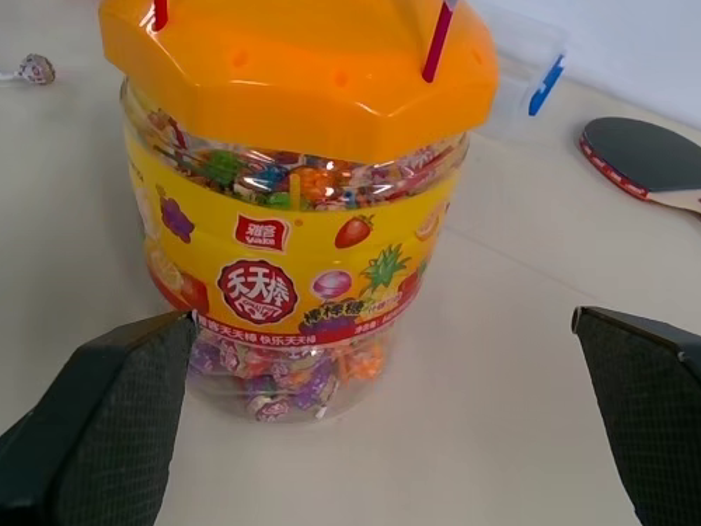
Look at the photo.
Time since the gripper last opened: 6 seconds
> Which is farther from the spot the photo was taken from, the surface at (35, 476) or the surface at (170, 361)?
That would be the surface at (170, 361).
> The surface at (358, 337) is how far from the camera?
Looks like 23.7 cm.
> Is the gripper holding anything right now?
No, the gripper's jaws are open and not holding anything.
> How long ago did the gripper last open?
The gripper last opened 6 seconds ago.
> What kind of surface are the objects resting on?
They are on a plain, pale, off-white surface like a tabletop.
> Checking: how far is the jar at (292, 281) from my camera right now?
I'd say 20.1 cm.
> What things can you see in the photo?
There is a clear candy jar with an orange lid and yellow label, a wrapped lollipop, a table tennis paddle, a clear plastic container with a blue clip, and two dark gripper jaws.
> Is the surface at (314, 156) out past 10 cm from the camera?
Yep
